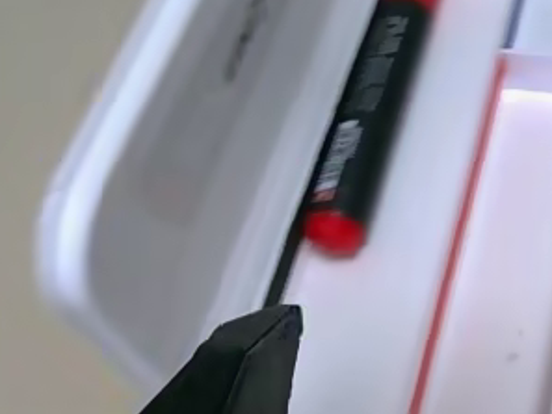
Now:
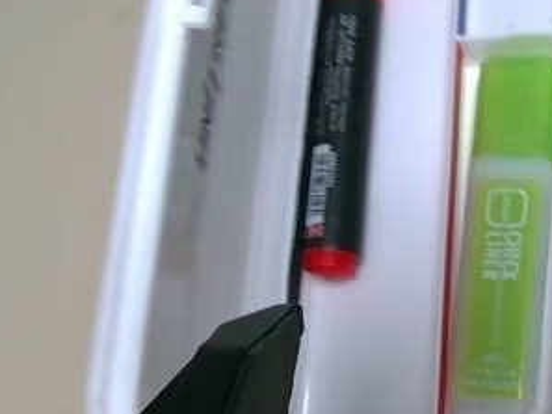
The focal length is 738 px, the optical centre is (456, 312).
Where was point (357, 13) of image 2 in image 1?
[409, 17]
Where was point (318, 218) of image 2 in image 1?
[331, 183]
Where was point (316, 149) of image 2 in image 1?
[342, 125]
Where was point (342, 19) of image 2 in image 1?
[393, 19]
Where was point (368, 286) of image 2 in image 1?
[367, 268]
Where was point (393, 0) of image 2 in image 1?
[445, 20]
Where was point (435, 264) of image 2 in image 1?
[441, 254]
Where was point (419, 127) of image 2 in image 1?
[448, 128]
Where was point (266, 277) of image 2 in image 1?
[264, 231]
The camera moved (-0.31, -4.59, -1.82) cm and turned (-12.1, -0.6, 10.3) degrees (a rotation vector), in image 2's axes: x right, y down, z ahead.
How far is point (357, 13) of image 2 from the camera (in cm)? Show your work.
Same point in image 1: (409, 17)
Lens distortion: small
Without the rotation = (409, 17) rotated by (12.1, 0.6, -10.3) degrees = (339, -168)
Disparity in y = -168 − 13 = -181 px
Pixels from centre = -168 − 312 = -480 px
Depth = (focal length × move down − pixels from centre × move ahead) / disparity = (738 × (-4.59) − (-480) × (-1.82)) / (-181) = (-3387.42 − 873.6) / (-181) = -4261.02 / (-181) = 23.5 cm
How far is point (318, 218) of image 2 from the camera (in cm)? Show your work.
Same point in image 1: (331, 183)
Lens distortion: small
Without the rotation = (331, 183) rotated by (12.1, 0.6, -10.3) degrees = (295, 41)
Disparity in y = 41 − 218 = -177 px
Pixels from centre = 41 − 312 = -271 px
Depth = (focal length × move down − pixels from centre × move ahead) / disparity = (738 × (-4.59) − (-271) × (-1.82)) / (-177) = (-3387.42 − 493.22) / (-177) = -3880.64 / (-177) = 21.9 cm
